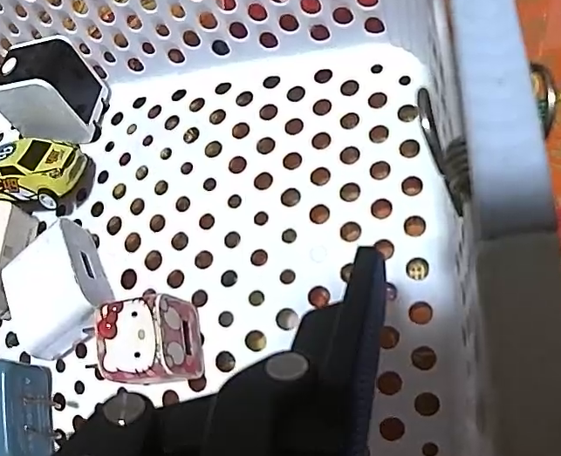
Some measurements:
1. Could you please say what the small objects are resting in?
A white basket with round holes
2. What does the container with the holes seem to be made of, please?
White plastic
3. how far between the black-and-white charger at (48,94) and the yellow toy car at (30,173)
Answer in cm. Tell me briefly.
Looks like 3.5 cm.
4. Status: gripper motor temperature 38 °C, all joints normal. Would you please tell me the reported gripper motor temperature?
The gripper motor temperature is reported as 38 °C.
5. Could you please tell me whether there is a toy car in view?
Yes, there is.
